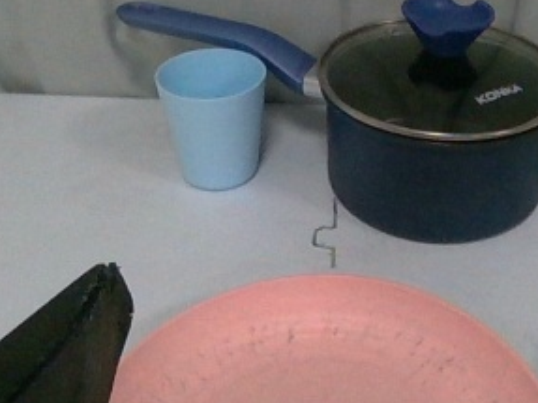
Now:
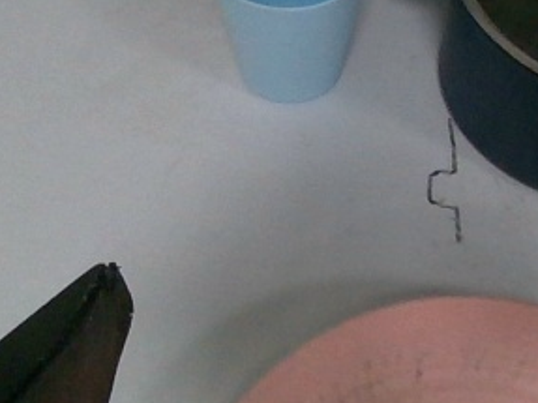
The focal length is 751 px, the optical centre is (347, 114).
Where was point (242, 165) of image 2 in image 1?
[177, 229]
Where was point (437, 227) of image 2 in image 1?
[318, 259]
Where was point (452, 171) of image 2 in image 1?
[333, 227]
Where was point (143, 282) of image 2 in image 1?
hidden
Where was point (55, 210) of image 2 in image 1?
[35, 257]
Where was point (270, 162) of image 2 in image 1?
[198, 226]
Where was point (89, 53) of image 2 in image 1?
[72, 167]
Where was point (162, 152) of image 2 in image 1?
[119, 223]
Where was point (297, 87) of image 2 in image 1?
[220, 175]
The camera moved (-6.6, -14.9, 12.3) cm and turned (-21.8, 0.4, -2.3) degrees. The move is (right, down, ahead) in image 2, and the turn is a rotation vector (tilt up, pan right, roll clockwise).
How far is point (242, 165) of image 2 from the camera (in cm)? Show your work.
Match in image 1: (177, 229)
Lens distortion: small
Without the rotation = (177, 229) rotated by (21.8, -0.4, 2.3) degrees = (170, -68)
Shift in y = -68 - 165 = -233 px
Pixels from centre = -68 - 114 = -182 px
Depth = (focal length · move down - pixels from centre · move ahead) / shift = (751 · (-14.9) - (-182) · 12.3) / (-233) = (-11189.9 - (-2238.6)) / (-233) = -8951.3 / (-233) = 38.4 cm
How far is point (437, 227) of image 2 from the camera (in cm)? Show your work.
Match in image 1: (318, 259)
Lens distortion: small
Without the rotation = (318, 259) rotated by (21.8, -0.4, 2.3) degrees = (313, -32)
Shift in y = -32 - 227 = -259 px
Pixels from centre = -32 - 114 = -146 px
Depth = (focal length · move down - pixels from centre · move ahead) / shift = (751 · (-14.9) - (-146) · 12.3) / (-259) = (-11189.9 - (-1795.8)) / (-259) = -9394.1 / (-259) = 36.3 cm
